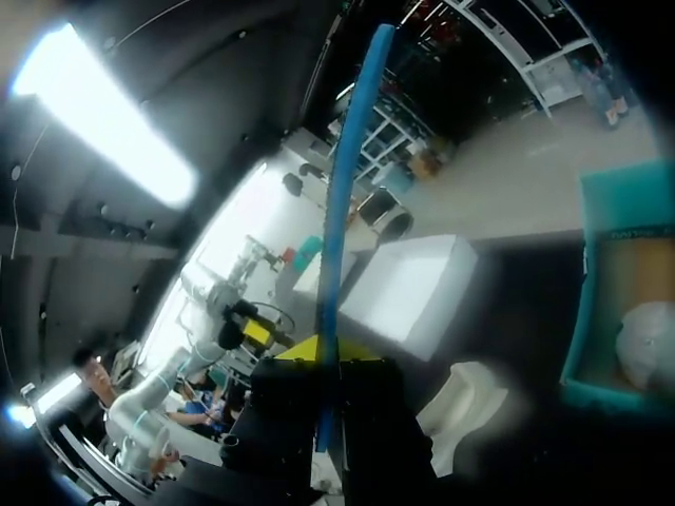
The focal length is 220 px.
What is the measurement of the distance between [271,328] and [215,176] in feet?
15.935

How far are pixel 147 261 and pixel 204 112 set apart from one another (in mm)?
3240

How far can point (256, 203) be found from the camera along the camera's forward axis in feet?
14.690

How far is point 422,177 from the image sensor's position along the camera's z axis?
3011mm

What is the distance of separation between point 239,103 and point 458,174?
138.37 inches

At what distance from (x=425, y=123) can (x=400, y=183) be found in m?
1.150

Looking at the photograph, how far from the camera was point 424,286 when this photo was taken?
458 mm

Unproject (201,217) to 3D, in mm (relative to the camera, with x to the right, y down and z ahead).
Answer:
(-2743, -783, 4151)

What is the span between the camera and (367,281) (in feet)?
2.335

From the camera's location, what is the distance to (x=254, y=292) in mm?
4159

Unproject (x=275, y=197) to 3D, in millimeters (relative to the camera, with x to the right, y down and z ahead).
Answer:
(-1177, -1219, 4587)

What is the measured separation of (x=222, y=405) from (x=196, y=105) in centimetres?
359.1

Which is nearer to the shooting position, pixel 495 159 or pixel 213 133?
pixel 495 159

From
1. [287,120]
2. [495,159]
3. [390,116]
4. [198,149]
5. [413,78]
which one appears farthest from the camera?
[287,120]

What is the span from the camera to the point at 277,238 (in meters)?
4.519

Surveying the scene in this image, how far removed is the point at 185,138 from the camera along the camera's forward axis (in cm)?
245.4

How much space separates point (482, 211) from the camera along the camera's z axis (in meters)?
1.603

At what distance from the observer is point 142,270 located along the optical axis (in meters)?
3.515

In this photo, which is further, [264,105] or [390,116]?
[264,105]

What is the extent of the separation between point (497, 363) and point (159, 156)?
2.158m

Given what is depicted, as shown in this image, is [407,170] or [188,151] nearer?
[188,151]

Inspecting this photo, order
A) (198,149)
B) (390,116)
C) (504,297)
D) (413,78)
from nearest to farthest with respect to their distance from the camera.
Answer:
1. (504,297)
2. (390,116)
3. (198,149)
4. (413,78)

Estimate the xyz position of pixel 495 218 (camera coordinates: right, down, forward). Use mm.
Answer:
(1315, -285, 1410)
